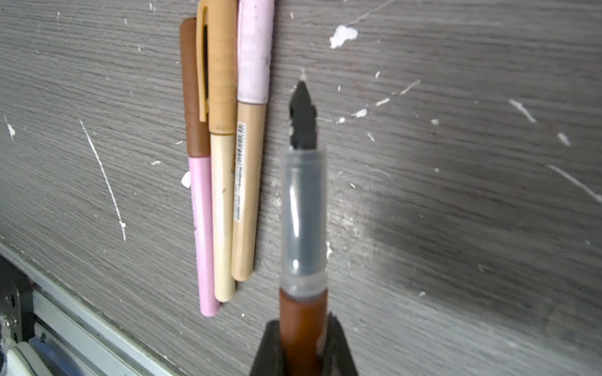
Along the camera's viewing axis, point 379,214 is 12.9cm out.
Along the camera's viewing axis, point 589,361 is 10.8cm out.
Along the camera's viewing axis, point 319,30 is 12.2cm out.
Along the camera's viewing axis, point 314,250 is 8.4cm out.
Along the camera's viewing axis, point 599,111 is 9.1cm out.
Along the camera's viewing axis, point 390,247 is 13.0cm out.
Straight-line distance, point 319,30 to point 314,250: 8.2cm.
